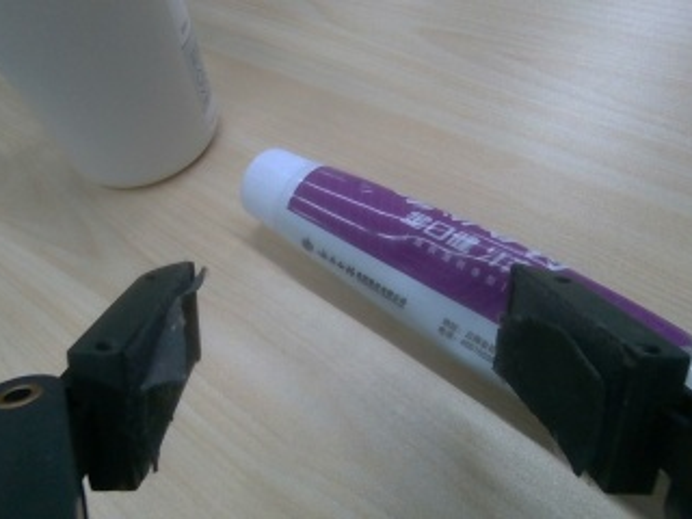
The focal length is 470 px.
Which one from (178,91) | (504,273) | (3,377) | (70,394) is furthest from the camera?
(178,91)

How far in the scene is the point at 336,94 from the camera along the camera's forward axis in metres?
0.226

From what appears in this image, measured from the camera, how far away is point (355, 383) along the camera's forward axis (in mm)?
144

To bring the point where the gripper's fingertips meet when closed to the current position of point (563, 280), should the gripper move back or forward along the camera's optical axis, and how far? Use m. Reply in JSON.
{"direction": "back", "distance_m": 0.024}

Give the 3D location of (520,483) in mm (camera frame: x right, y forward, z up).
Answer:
(45, 126, -58)

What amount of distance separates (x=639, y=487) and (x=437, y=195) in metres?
0.126

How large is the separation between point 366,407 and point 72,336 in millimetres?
106

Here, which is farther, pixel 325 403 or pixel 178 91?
pixel 178 91

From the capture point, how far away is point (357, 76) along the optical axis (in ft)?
0.765

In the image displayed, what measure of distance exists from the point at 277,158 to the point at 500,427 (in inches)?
4.27

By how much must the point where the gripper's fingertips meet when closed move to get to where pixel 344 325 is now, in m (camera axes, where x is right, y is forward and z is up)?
(0.000, 0.043, -0.015)

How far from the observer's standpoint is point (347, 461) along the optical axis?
0.431ft

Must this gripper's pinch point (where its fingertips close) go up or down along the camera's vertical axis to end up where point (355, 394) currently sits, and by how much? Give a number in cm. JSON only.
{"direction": "down", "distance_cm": 3.4}

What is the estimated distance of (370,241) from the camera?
0.141 m

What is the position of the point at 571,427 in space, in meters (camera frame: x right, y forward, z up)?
(0.036, 0.079, -0.027)

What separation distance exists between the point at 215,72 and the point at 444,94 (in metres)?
0.120

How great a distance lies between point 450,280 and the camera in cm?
13.2

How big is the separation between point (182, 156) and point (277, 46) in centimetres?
9.9

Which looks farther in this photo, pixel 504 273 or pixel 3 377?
pixel 3 377

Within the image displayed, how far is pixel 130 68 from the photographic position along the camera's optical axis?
15.8cm

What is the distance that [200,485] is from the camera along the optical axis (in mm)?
129

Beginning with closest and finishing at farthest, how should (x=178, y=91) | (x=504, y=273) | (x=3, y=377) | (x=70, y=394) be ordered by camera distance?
(x=70, y=394) → (x=504, y=273) → (x=3, y=377) → (x=178, y=91)

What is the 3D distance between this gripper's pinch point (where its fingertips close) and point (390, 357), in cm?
4.5

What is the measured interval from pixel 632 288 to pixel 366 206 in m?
0.090

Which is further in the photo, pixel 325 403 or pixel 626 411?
pixel 325 403

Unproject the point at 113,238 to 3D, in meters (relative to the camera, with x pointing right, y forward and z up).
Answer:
(-0.094, 0.183, 0.008)

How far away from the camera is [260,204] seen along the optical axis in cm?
16.0
